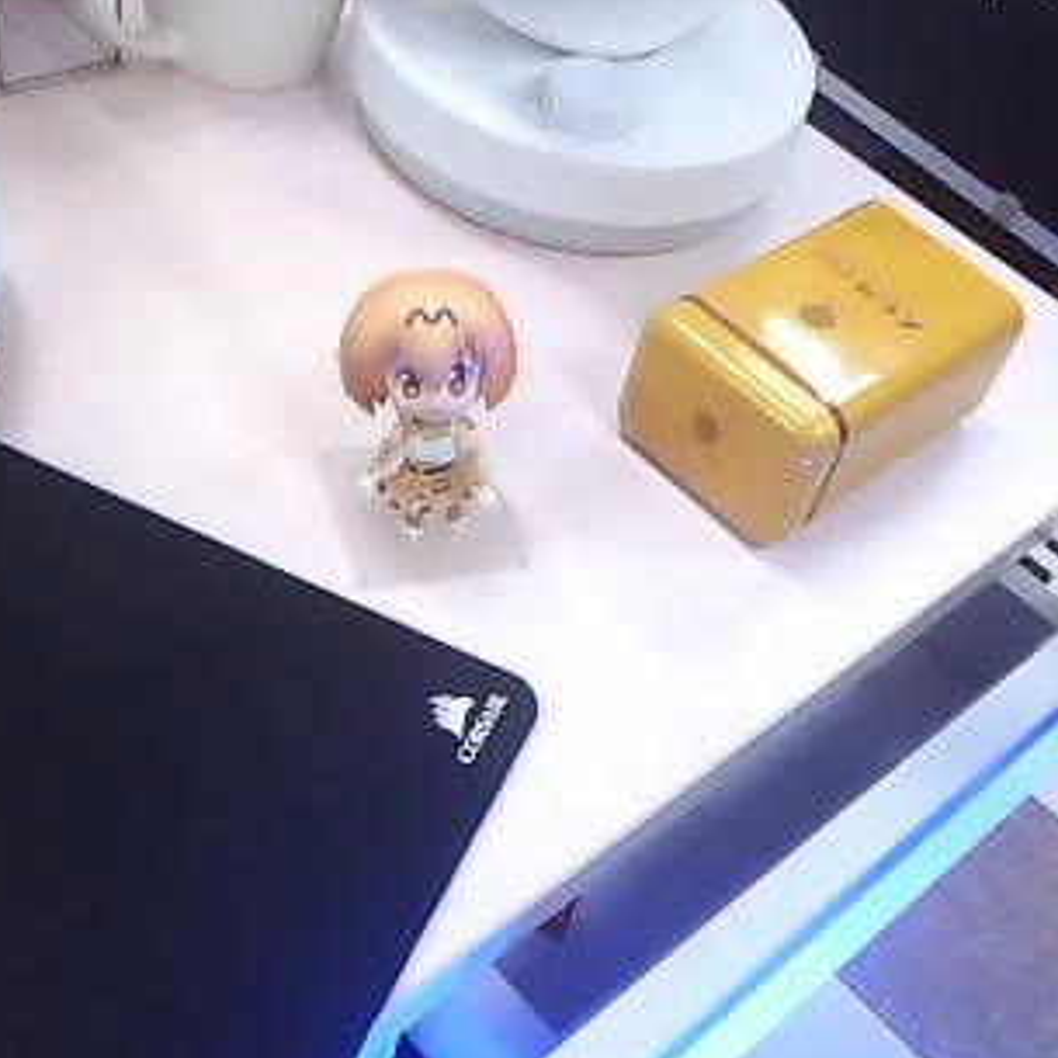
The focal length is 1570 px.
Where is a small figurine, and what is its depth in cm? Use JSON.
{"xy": [424, 345], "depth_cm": 47.6}
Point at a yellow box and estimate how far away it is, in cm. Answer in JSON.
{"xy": [848, 345], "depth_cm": 56.2}
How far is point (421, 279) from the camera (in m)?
0.485
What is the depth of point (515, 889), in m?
0.464
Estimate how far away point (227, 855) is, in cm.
44.9
